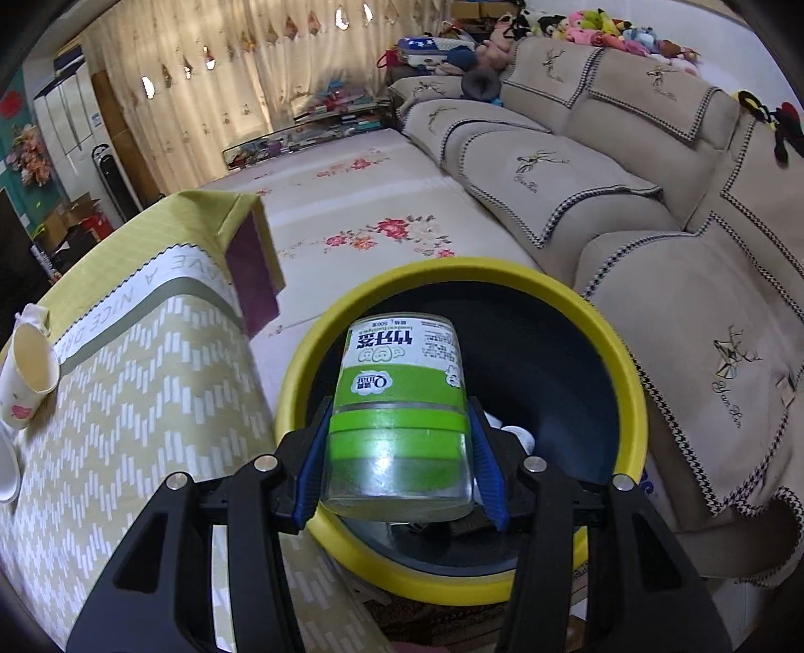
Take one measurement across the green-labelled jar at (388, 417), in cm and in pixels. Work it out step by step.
Real size ≈ 4.6 cm
Opposite edges: (329, 417), (469, 417)
Apparent size = 469 - 329 = 140 px
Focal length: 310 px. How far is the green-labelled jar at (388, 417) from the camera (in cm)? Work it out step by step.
Depth = focal length × real size / apparent size = 310 × 4.6 / 140 = 10.2 cm
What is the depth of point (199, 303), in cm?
18.5
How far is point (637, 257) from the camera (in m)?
0.51
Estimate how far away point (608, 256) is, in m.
0.56
